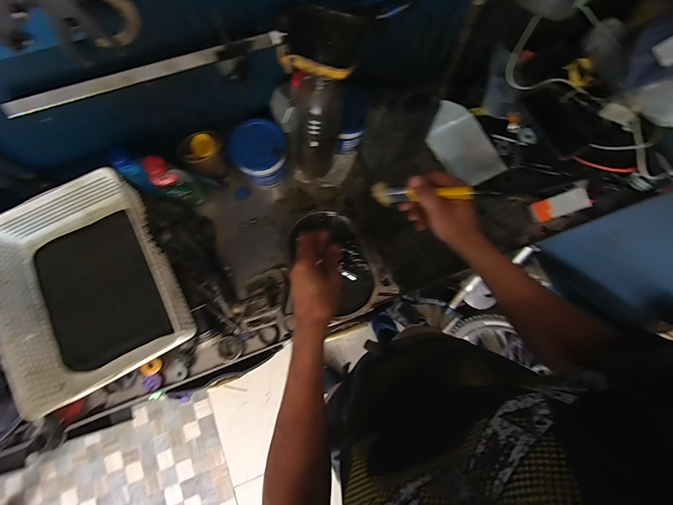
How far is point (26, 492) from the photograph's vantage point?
121.3cm

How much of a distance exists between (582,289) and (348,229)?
90.1 cm

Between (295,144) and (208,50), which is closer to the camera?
(208,50)

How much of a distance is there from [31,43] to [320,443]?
0.574 meters

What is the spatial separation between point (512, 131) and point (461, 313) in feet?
2.418

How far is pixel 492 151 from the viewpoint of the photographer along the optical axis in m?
0.624

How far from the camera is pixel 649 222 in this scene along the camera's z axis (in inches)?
28.25

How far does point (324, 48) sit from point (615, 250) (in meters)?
0.889

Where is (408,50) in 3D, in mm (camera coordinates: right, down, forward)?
(140, -396, 601)

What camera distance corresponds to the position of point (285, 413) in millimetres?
377

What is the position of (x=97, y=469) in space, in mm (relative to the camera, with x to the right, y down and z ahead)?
(-977, 885, 1257)

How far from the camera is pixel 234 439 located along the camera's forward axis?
134.0cm

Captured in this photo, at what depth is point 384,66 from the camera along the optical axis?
47.2cm

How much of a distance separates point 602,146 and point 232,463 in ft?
5.285

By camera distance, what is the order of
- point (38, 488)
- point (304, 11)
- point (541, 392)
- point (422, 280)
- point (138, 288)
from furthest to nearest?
1. point (38, 488)
2. point (422, 280)
3. point (138, 288)
4. point (304, 11)
5. point (541, 392)

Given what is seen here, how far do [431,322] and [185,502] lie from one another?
123.5cm

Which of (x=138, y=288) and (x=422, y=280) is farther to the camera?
(x=422, y=280)

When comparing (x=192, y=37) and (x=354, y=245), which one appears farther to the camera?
(x=354, y=245)

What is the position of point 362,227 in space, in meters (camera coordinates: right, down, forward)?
(0.052, -0.053, 0.634)

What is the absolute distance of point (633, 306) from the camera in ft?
2.971

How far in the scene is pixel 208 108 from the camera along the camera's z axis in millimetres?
572

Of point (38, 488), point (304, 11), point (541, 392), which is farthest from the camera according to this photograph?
point (38, 488)

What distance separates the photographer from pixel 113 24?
0.362 meters
